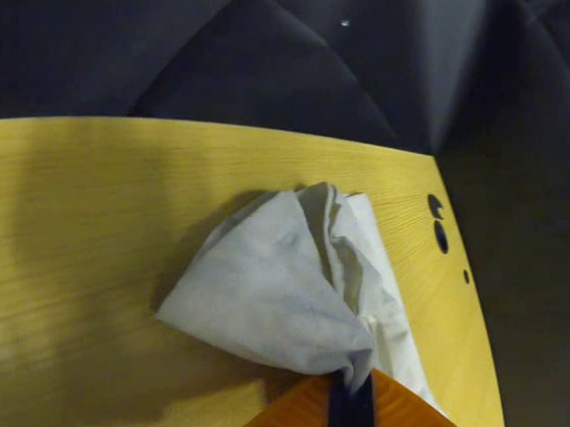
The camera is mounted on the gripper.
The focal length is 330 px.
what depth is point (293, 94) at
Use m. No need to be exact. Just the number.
0.51
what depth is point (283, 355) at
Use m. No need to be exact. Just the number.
0.12
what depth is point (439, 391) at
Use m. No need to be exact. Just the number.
0.29
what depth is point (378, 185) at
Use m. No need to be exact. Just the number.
0.34
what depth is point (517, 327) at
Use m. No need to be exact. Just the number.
0.45
